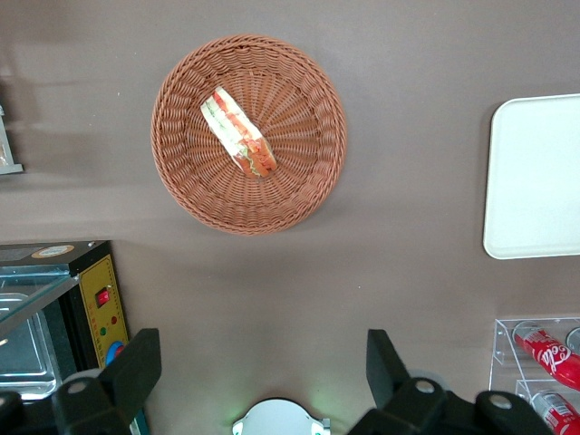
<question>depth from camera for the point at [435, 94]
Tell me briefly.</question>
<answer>About 54.9 cm.</answer>
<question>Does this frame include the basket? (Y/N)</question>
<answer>Y.</answer>
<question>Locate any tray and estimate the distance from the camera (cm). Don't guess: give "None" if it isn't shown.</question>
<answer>[535, 172], 57.3 cm</answer>
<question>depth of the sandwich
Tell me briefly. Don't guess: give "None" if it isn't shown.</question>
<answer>Somewhere near 46.5 cm.</answer>
